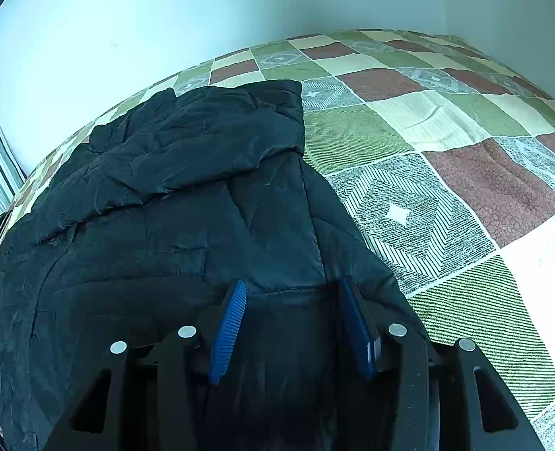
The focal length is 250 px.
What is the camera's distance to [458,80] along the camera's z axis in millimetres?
210

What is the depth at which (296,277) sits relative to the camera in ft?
0.339

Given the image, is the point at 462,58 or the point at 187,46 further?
the point at 187,46

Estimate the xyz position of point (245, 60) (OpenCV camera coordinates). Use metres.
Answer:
(-0.064, -0.305, 0.378)

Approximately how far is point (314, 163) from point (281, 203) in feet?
0.172

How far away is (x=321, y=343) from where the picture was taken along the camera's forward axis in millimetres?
85

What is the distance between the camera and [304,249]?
0.110 meters

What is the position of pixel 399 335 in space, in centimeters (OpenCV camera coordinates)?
(3.6, 3.3, 6.2)

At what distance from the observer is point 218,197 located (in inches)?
5.50

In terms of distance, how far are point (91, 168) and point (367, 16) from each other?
0.661 metres

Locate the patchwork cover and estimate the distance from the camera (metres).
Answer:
(468,156), 0.133 metres

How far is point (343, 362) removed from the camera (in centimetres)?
7.7

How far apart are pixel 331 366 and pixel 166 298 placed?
80mm

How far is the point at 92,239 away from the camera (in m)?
0.144

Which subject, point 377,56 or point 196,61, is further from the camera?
point 196,61

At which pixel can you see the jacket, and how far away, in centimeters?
(162, 212), 14.3 centimeters

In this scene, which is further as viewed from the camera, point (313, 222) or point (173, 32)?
point (173, 32)

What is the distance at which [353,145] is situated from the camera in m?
0.164

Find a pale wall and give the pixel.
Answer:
(170, 17)

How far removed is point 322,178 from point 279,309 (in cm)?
7.8
